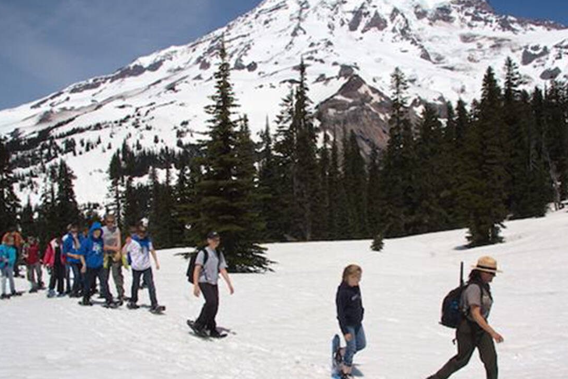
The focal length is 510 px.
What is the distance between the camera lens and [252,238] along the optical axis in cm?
2190

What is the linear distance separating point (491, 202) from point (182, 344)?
28.2 metres

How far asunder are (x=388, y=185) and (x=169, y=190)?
26.1m

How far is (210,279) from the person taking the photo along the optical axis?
9.46 m

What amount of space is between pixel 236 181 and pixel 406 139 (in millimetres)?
37685

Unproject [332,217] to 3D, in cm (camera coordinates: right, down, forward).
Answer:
(643, 374, 6804)

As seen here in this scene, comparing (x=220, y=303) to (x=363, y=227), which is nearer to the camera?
(x=220, y=303)

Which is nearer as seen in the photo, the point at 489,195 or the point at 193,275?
the point at 193,275

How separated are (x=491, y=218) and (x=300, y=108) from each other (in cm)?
2040

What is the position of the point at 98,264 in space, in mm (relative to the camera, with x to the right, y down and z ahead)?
(-4484, 1806, 12325)

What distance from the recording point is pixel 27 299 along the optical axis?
46.6 ft

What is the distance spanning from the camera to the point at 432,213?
52.6 m

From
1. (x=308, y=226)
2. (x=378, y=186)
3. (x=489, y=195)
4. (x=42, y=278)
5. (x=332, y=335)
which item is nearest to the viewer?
(x=332, y=335)

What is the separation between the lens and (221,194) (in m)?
21.7

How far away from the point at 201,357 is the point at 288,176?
44.3 m

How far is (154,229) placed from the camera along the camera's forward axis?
70740 millimetres

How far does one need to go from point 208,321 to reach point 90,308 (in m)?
4.25

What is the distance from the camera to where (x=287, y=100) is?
50851 millimetres

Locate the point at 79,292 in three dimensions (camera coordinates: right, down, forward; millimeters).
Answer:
(-5712, 2863, 14236)

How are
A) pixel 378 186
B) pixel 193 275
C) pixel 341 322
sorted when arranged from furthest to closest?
pixel 378 186
pixel 193 275
pixel 341 322

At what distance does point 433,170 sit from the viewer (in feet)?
176

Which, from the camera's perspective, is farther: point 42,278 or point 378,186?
point 378,186

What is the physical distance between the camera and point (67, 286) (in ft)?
48.0
